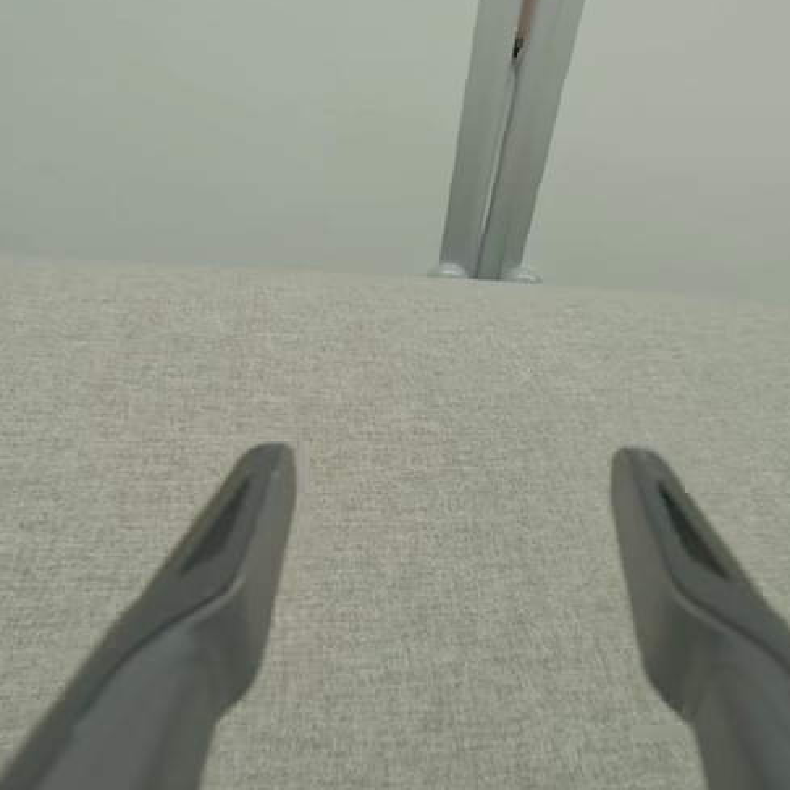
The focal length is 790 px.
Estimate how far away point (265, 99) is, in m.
0.58
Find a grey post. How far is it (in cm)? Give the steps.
Position in the image: (522, 67)
Edge pixels: (469, 63), (566, 81)
Apparent span = √((566 − 469)² + (81 − 63)²) = 99 px
True span ≈ 7.7 cm
Depth = focal length × true span ÷ apparent span = 790 × 7.7 ÷ 99 = 61.4 cm
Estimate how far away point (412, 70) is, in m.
0.59
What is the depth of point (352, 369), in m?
0.29
